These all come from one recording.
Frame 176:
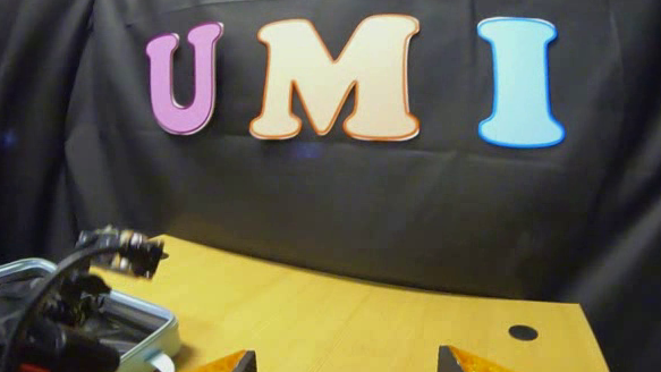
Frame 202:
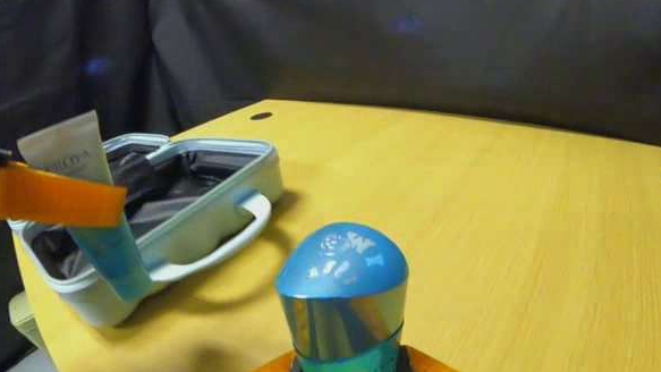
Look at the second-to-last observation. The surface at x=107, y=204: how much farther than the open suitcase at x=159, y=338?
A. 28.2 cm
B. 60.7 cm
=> B
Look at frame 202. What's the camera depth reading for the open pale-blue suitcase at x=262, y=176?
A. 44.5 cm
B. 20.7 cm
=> A
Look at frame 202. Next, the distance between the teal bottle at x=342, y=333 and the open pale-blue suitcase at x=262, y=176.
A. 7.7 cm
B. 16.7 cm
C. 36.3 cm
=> C
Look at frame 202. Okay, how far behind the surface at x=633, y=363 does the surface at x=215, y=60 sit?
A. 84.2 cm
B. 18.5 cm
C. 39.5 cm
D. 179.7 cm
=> A
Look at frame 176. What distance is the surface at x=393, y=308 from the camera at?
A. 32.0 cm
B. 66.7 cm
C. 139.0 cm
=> B
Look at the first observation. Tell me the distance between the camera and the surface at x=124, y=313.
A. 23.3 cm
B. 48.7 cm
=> B
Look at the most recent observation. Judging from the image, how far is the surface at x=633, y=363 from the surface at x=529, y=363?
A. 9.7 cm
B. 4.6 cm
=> A
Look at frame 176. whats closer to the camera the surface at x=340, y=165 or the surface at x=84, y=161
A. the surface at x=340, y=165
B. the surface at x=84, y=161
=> A
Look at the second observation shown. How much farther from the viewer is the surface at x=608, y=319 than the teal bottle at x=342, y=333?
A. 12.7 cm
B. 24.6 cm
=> A
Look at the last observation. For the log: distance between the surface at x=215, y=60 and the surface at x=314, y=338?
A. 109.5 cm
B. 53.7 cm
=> A
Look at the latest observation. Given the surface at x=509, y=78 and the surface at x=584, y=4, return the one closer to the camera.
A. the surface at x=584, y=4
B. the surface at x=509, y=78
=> A
